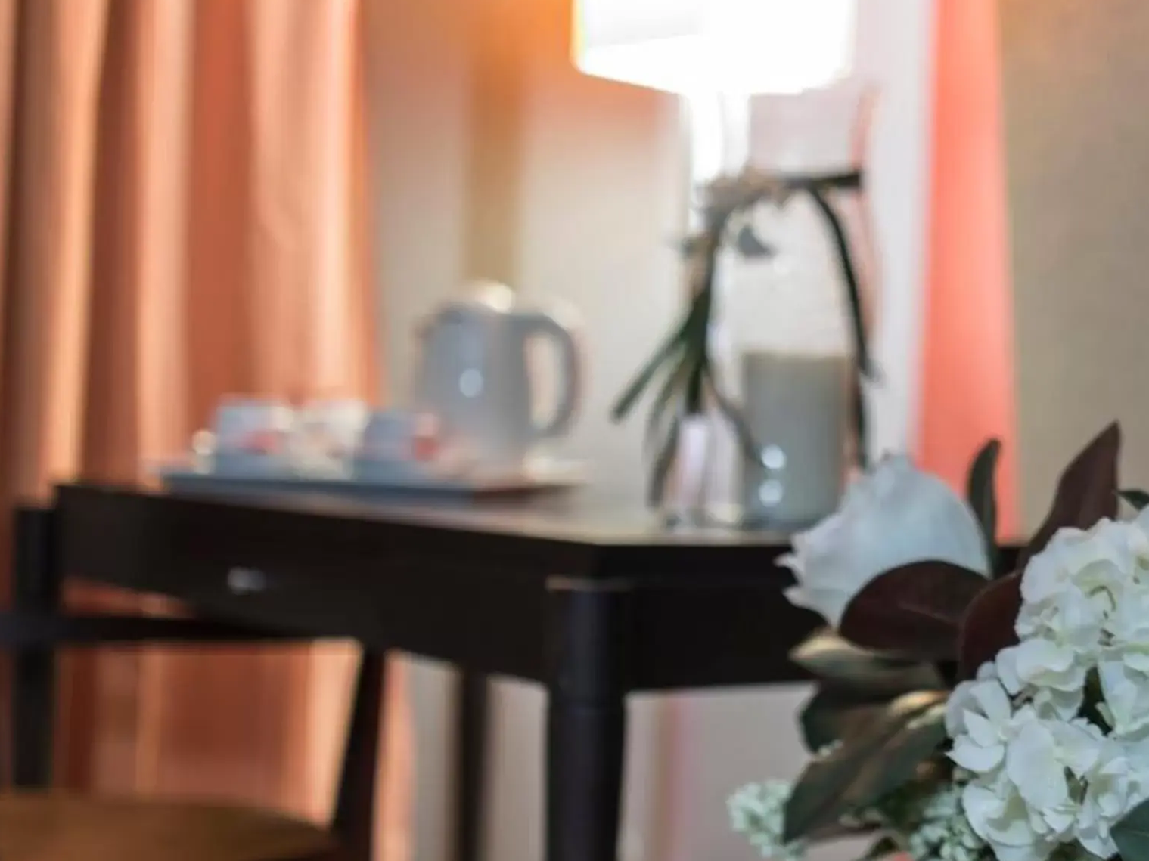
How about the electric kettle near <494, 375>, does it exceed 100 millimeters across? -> yes
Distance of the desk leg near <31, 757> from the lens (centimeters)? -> 312.6 centimeters
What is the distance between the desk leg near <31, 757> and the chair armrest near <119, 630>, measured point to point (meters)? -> 0.194 meters
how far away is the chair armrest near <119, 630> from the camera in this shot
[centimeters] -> 307.0 centimeters
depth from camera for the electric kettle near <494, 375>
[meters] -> 3.116 meters
